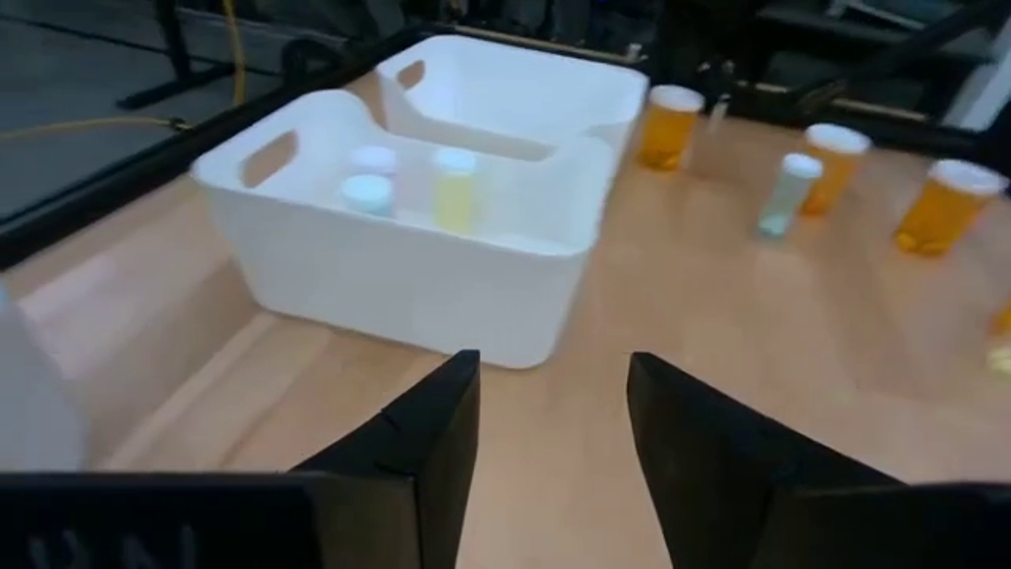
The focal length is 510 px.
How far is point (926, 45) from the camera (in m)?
0.534
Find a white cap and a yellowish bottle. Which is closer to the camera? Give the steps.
White cap: at (801, 165), depth ≈ 37.5 cm
Yellowish bottle: at (454, 160), depth ≈ 31.3 cm
Compare the depths: 31.3 < 37.5
Closer to the camera: yellowish bottle
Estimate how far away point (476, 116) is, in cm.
49.2
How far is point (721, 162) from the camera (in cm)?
51.4
